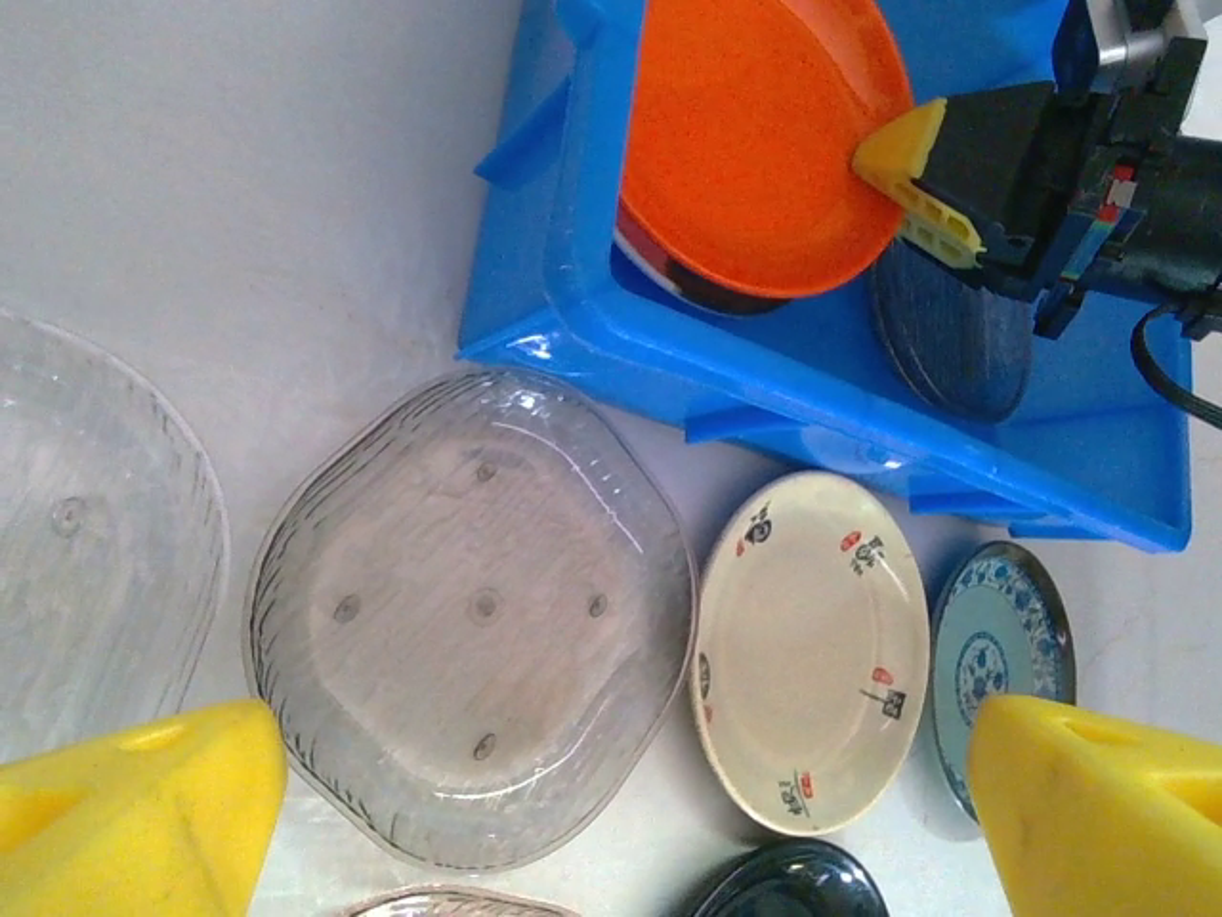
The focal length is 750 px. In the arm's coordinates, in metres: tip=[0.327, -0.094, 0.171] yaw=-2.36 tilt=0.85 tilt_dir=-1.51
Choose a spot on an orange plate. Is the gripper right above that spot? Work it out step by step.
Orange plate: at (760, 94)
Going straight down, the gripper lands at: (305, 645)
Gap right in the picture: about 0.145 m
Gap up in the picture: about 0.203 m
Picture right, in the arm's axes = (cos(yaw), sin(yaw)) = (cos(-2.36), sin(-2.36)) = (-0.710, -0.704)
Picture up, in the arm's axes = (-sin(yaw), cos(yaw)) = (0.704, -0.710)
Move = gap right * picture right + gap up * picture up = 0.145 * (-0.710, -0.704) + 0.203 * (0.704, -0.710) = (0.040, -0.246) m
New position = tip + move = (0.327, -0.094) + (0.040, -0.246) = (0.367, -0.340) m
Length of the move = sqrt(0.040^2 + (-0.246)^2) = 0.249 m
Lined up (within 0.02 m)? 0.249 >= 0.02, so no
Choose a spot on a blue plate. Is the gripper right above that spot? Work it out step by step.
Blue plate: at (999, 629)
Going straight down, the gripper lands at: (305, 645)
Gap right in the picture: about 0.377 m
Gap up in the picture: about -0.015 m (measured in the arm's xy plane; from this camera angle, the point appears above the landing spot)
Picture right, in the arm's axes = (cos(yaw), sin(yaw)) = (cos(-2.36), sin(-2.36)) = (-0.710, -0.704)
Picture up, in the arm's axes = (-sin(yaw), cos(yaw)) = (0.704, -0.710)
Move = gap right * picture right + gap up * picture up = 0.377 * (-0.710, -0.704) + (-0.015) * (0.704, -0.710) = (-0.278, -0.255) m
New position = tip + move = (0.327, -0.094) + (-0.278, -0.255) = (0.049, -0.349) m
Length of the move = sqrt((-0.278)^2 + (-0.255)^2) = 0.377 m
Lined up (within 0.02 m)? 0.377 >= 0.02, so no
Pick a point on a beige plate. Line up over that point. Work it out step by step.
Beige plate: at (812, 640)
Going straight down, the gripper lands at: (305, 645)
Gap right in the picture: about 0.217 m
Gap up in the picture: about -0.011 m
Picture right, in the arm's axes = (cos(yaw), sin(yaw)) = (cos(-2.36), sin(-2.36)) = (-0.710, -0.704)
Picture up, in the arm's axes = (-sin(yaw), cos(yaw)) = (0.704, -0.710)
Move = gap right * picture right + gap up * picture up = 0.217 * (-0.710, -0.704) + (-0.011) * (0.704, -0.710) = (-0.162, -0.145) m
New position = tip + move = (0.327, -0.094) + (-0.162, -0.145) = (0.165, -0.239) m
Length of the move = sqrt((-0.162)^2 + (-0.145)^2) = 0.217 m
Lined up before moving (within 0.02 m)? 0.217 >= 0.02, so no
